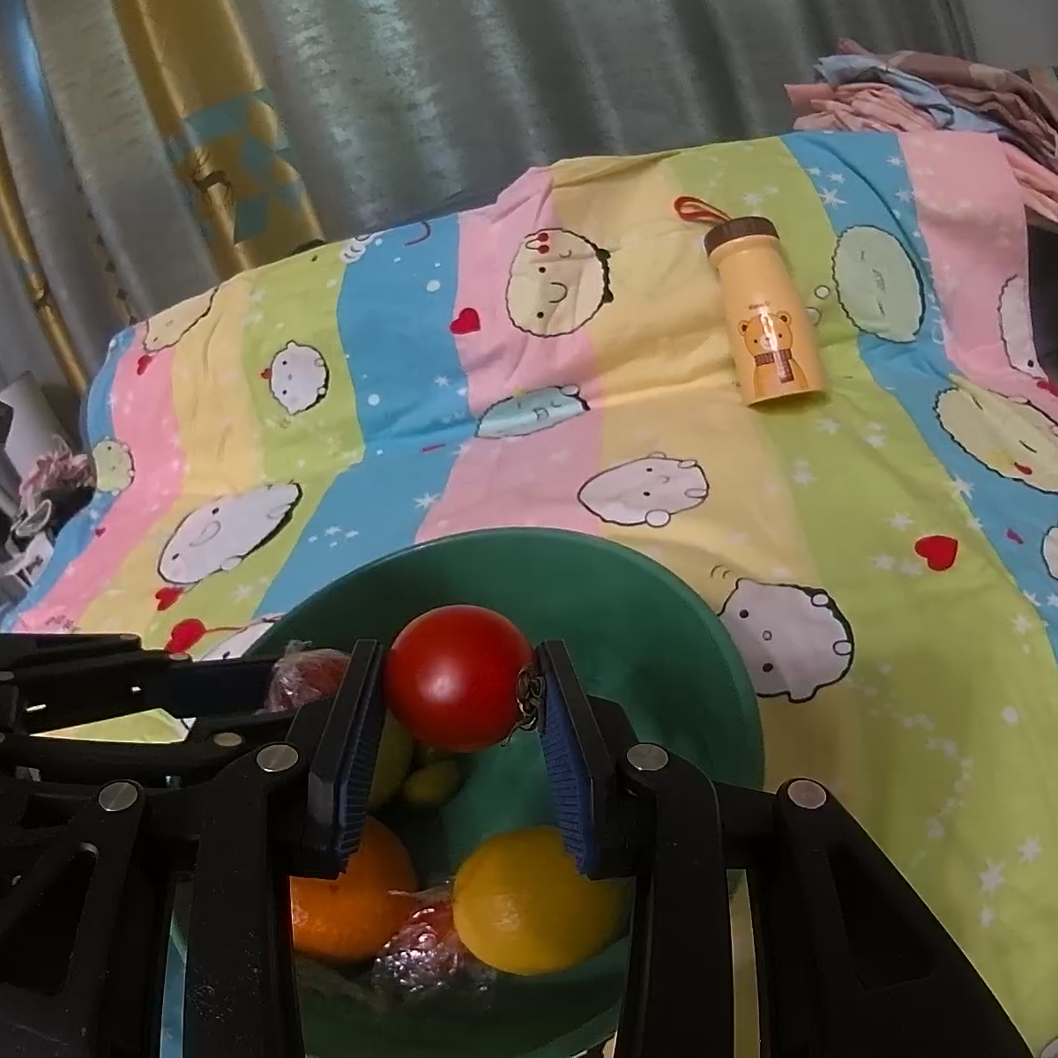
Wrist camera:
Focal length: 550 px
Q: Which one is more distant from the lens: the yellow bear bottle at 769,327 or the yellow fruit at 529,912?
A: The yellow bear bottle.
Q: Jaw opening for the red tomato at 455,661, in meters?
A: ~0.03 meters.
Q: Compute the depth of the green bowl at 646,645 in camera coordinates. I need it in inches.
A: ~8 inches.
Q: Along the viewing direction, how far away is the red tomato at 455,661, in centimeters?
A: ~10 centimeters.
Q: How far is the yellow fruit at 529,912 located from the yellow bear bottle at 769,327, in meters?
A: ~0.37 meters.
